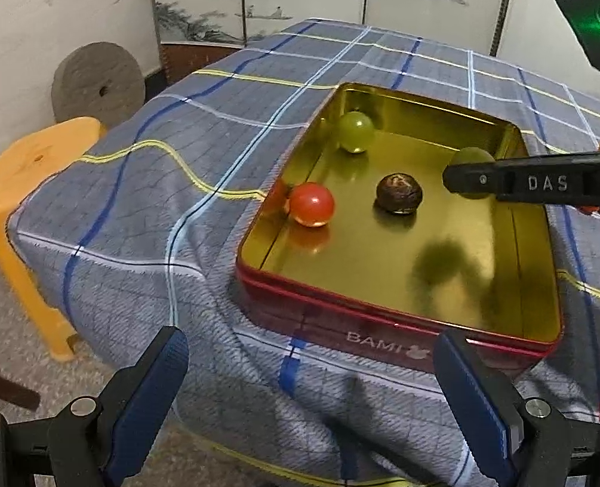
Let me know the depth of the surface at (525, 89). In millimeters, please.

479 millimeters

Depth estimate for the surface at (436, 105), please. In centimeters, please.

30.8 centimeters

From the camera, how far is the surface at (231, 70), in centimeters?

45.7 centimeters

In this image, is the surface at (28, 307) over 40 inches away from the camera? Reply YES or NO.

NO

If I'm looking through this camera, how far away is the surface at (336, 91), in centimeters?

30.6 centimeters

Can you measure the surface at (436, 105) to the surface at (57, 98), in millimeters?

1465 millimeters

